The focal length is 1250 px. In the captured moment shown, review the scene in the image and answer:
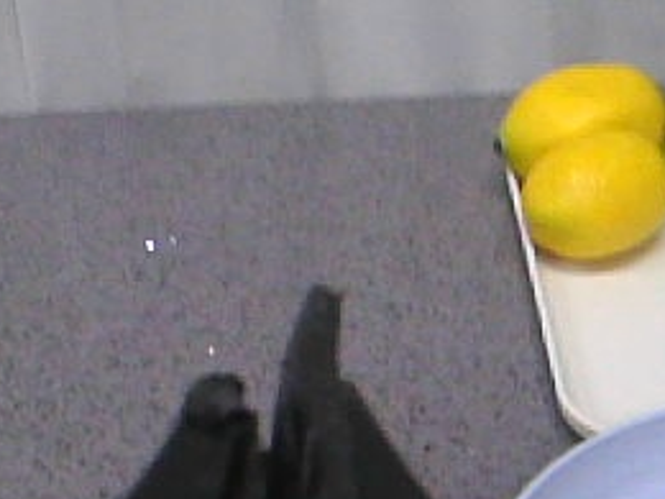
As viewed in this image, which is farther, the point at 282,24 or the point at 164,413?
the point at 282,24

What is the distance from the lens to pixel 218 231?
63.2 centimetres

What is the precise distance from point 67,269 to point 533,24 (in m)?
0.327

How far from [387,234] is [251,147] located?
0.137 metres

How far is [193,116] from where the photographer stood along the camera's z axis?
770 millimetres

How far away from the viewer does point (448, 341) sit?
53.1 cm

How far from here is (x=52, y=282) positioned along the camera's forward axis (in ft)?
1.952

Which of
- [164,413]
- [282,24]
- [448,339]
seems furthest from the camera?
[282,24]

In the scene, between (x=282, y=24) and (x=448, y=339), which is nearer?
(x=448, y=339)

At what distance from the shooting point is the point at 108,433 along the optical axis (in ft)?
1.607

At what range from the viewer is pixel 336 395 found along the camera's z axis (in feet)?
0.376

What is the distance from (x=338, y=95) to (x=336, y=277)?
227mm

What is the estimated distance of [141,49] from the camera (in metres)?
0.763

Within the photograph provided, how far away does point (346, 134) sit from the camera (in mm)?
732

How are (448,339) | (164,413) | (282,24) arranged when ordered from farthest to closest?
(282,24) > (448,339) > (164,413)

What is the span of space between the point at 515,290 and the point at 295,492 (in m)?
0.466

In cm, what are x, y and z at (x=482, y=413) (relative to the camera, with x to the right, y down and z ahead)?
(5.7, 6.3, 48.9)

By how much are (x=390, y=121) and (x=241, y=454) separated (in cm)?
64.4

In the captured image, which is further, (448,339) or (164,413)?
(448,339)

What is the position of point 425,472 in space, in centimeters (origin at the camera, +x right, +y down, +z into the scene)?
(3.4, 8.0, 46.0)

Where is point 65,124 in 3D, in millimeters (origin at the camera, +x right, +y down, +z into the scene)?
(-166, -78, 769)

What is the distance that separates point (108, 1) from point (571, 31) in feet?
0.921

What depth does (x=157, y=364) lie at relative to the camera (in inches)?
20.85
